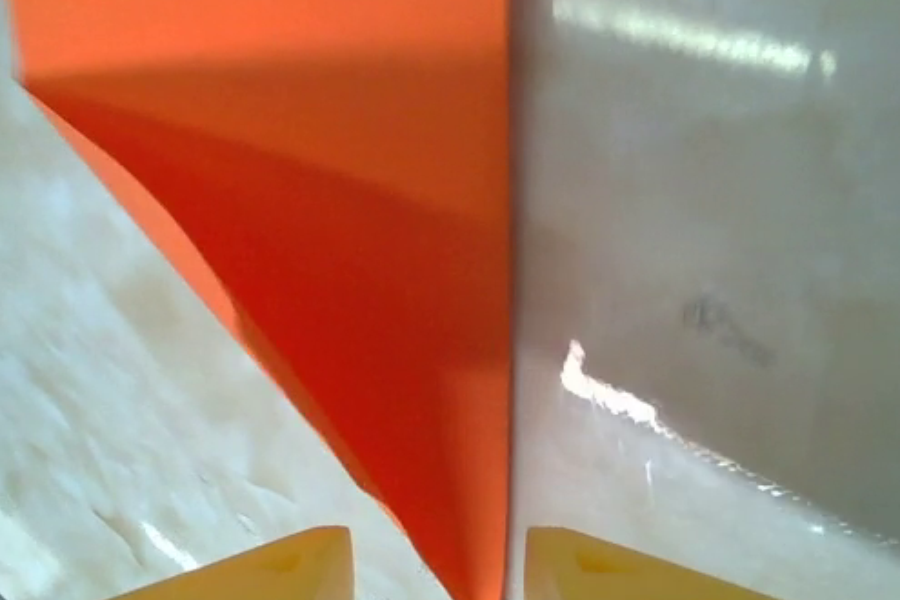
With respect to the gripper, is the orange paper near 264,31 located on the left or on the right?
Left, no doubt.
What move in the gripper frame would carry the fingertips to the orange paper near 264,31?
It's 3.0 cm to the left, 5.9 cm up and 5.9 cm forward in the gripper's frame.
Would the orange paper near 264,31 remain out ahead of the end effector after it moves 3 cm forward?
Yes
